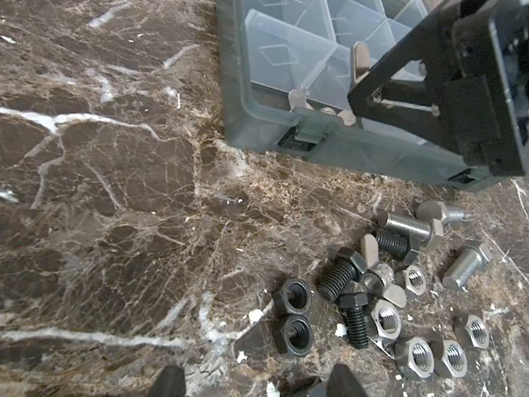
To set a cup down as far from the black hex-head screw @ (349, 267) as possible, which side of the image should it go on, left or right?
Left.
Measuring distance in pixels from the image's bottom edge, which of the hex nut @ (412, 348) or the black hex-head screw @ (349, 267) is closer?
The hex nut.
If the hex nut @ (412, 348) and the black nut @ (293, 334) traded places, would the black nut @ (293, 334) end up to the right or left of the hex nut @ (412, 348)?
Right.
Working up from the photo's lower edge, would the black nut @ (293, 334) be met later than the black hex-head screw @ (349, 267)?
No.
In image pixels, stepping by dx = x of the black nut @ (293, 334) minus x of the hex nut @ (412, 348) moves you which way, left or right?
Left.
